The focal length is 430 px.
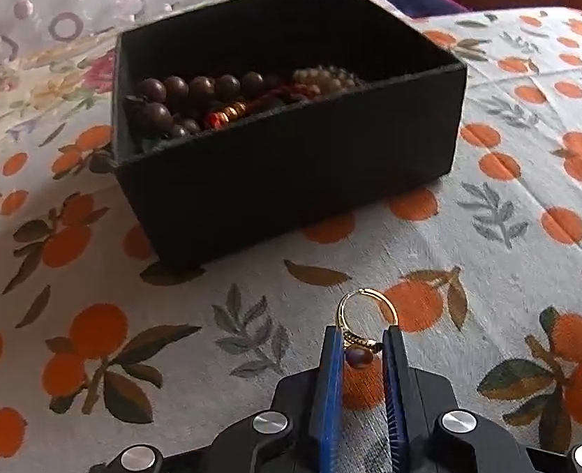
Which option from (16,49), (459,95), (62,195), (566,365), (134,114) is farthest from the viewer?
(16,49)

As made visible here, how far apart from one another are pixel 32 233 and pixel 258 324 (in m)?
0.14

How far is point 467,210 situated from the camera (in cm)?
16.7

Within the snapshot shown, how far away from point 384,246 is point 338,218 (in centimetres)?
2.4

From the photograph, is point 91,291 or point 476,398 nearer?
point 476,398

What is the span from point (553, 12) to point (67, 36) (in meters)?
1.98

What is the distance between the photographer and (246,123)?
126mm

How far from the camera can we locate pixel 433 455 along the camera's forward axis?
0.232 feet

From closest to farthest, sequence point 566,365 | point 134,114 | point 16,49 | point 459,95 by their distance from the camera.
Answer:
point 566,365
point 459,95
point 134,114
point 16,49

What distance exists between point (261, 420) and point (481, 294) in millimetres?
97

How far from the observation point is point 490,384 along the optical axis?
4.71 inches

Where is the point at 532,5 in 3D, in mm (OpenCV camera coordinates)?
(826, -838, 1188)

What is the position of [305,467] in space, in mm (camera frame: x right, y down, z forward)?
(1, 43, 73)

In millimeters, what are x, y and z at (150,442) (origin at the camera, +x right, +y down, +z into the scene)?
(-48, 66, 123)

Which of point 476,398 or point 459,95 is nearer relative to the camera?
point 476,398

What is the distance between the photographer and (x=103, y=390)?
5.37 inches

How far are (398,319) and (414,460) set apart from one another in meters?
0.07

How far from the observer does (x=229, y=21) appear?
21.3 centimetres

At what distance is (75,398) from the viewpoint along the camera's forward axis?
0.14m

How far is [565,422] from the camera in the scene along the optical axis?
4.17 inches

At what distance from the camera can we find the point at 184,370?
13.8 centimetres

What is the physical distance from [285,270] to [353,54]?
0.433 ft
